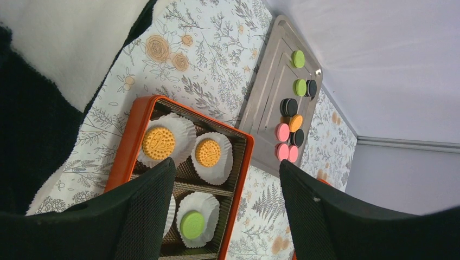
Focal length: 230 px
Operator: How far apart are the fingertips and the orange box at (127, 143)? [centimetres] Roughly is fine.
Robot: 20 centimetres.
